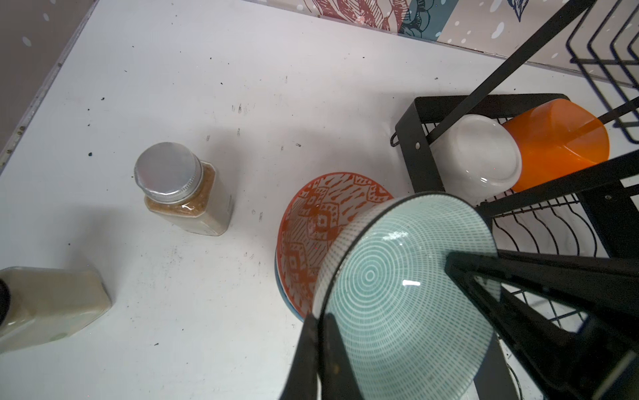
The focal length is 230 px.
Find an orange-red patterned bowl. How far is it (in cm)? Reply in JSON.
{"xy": [338, 195], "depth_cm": 20.9}
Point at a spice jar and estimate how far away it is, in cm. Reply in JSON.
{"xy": [178, 181], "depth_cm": 16.3}
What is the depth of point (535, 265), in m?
0.111
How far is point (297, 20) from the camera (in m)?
0.403
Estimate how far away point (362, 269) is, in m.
0.145
